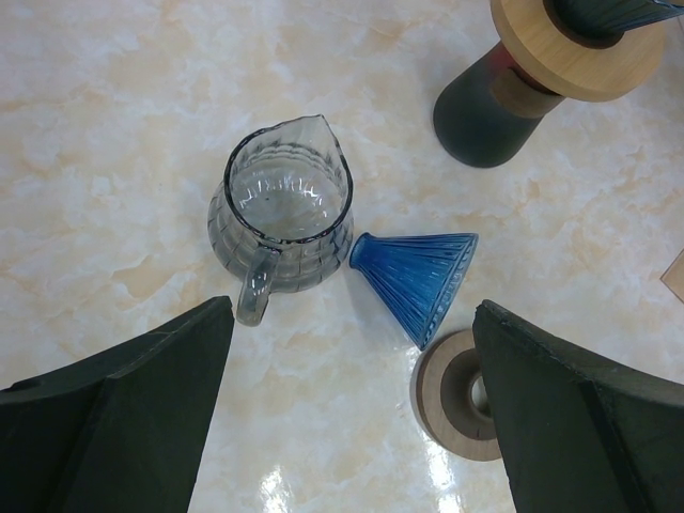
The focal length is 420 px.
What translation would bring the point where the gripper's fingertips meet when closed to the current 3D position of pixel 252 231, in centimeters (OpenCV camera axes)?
(-5.4, -3.4, 8.7)

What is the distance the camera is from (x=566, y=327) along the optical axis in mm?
371

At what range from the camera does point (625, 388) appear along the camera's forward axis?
0.073 m

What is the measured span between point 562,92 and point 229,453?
0.326 m

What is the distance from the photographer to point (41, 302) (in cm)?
29.0

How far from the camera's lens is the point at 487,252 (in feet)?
1.221

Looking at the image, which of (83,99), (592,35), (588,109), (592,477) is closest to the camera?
(592,477)

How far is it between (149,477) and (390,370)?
0.833 ft

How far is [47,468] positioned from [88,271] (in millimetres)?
279

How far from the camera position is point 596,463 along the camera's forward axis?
0.240 ft

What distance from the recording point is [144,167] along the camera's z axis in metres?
0.327

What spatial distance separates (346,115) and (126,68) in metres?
0.188

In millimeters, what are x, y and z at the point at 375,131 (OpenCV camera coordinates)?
(25, -113, 377)

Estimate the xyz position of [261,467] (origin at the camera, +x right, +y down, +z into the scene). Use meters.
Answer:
(-0.061, 0.150, 0.295)

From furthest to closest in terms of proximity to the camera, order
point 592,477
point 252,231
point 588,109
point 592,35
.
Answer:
point 588,109, point 592,35, point 252,231, point 592,477

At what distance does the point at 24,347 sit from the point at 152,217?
0.122 metres

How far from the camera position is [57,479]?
66 millimetres

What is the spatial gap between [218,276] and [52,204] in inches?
5.21

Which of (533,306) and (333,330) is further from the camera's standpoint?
(533,306)

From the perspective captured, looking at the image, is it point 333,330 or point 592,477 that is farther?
point 333,330

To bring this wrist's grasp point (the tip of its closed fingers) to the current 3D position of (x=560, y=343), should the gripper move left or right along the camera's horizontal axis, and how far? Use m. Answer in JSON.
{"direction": "right", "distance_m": 0.051}

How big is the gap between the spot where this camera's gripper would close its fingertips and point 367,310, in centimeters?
19.0

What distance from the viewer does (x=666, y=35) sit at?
1.596ft

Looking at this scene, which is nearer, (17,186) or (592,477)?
(592,477)

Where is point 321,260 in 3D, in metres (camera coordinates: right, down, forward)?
(-0.018, 0.002, 0.292)

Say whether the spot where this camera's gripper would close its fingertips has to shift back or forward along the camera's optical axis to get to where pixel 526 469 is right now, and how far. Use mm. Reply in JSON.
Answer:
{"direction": "back", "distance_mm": 46}

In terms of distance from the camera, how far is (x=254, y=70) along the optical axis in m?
0.367
